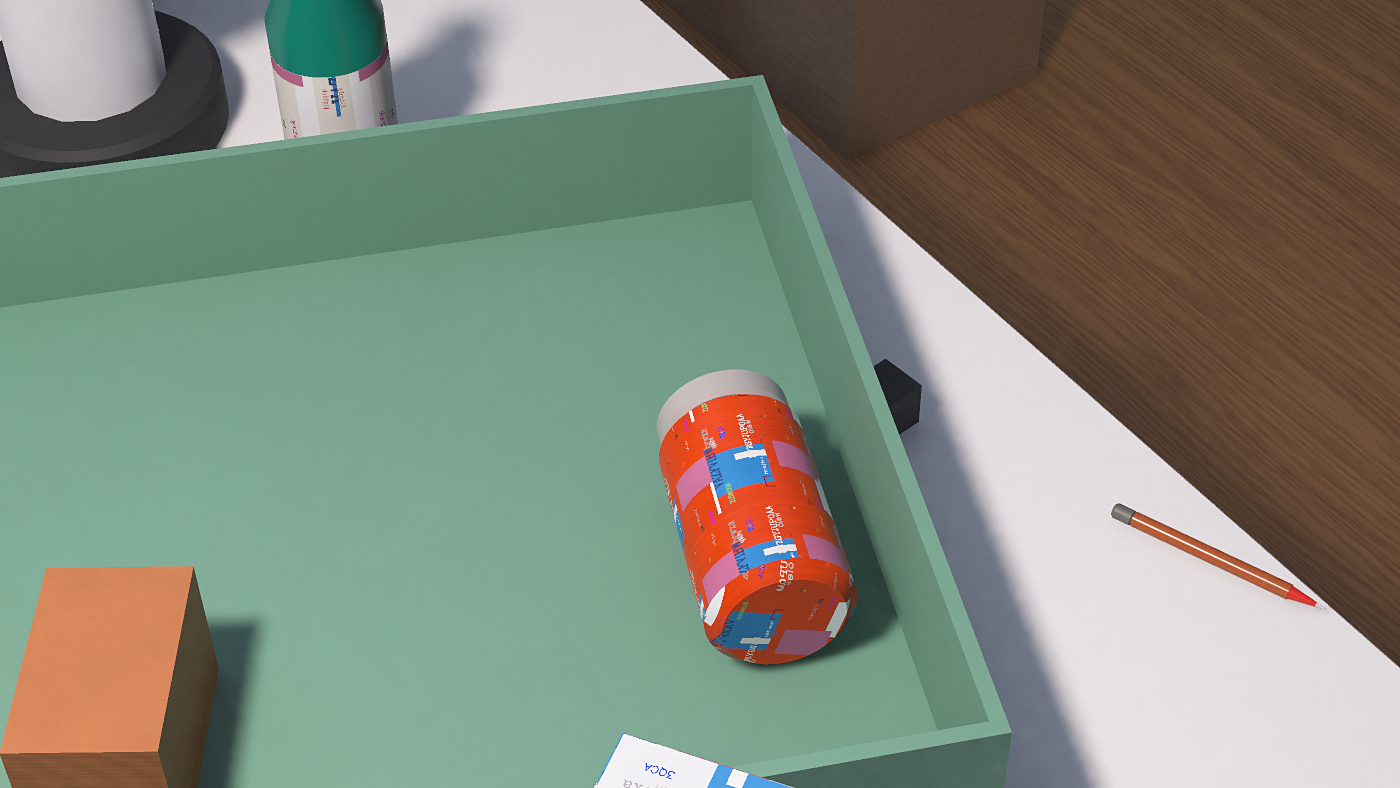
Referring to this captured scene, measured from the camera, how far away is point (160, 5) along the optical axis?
4.222ft

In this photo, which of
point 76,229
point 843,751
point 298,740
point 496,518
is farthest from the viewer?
point 76,229

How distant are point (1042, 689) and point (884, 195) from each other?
1.230 metres

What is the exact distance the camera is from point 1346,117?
221.2 cm

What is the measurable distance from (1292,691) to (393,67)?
1.925 feet

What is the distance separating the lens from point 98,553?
0.996m

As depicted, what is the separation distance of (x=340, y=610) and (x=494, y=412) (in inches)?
5.11

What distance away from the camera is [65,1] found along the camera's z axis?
110.7 centimetres

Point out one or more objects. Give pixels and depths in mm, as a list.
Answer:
- jar (753, 519): 923 mm

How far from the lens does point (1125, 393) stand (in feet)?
6.398

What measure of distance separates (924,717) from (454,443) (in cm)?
25.3

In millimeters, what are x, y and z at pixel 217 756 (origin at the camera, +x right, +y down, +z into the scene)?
(-192, 144, 920)

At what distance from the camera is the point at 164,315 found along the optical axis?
1.103 metres

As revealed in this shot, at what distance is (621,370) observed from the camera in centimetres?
107.4

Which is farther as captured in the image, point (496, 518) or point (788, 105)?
point (788, 105)

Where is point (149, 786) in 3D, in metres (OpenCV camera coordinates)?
(-0.204, 0.146, 0.859)

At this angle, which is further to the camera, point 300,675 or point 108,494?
point 108,494

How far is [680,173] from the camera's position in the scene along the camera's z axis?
113.8cm
